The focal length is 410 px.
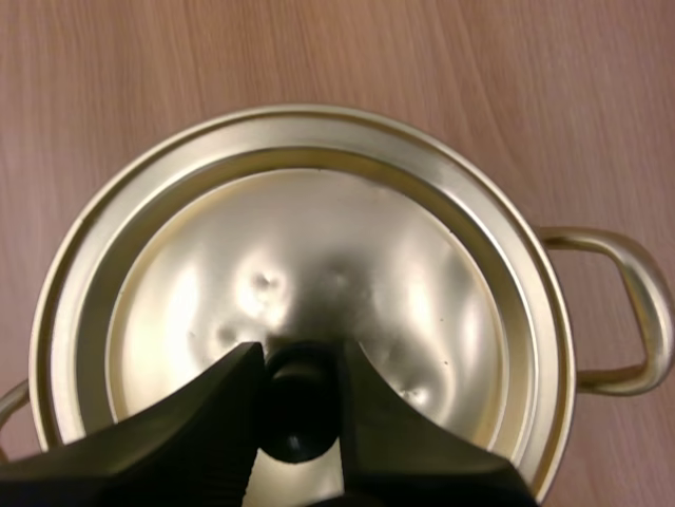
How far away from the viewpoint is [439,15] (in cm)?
20.0

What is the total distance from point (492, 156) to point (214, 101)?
0.14 meters

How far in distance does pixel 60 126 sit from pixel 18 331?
111mm

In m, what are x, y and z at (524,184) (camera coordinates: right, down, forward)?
(0.088, -0.033, 0.200)

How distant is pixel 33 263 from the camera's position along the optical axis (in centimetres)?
21.5

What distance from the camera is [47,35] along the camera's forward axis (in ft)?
0.69

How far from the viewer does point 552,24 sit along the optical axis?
0.646ft

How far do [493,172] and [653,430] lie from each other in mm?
148

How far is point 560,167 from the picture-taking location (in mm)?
199

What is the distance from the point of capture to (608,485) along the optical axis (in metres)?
0.20

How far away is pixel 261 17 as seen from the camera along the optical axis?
0.20 metres

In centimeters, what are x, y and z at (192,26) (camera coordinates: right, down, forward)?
(-7.8, -11.5, 20.7)

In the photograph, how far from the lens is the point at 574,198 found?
199 millimetres

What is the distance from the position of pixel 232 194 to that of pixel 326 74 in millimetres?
92

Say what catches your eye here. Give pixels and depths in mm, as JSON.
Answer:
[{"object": "black knob", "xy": [294, 423], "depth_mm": 108}]
